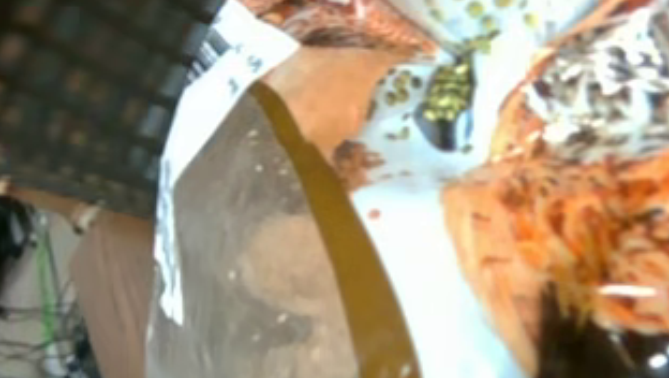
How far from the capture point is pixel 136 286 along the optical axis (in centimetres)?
75.8

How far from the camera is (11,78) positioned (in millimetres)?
503

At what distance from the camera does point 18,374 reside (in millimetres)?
3126

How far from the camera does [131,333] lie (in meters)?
0.72
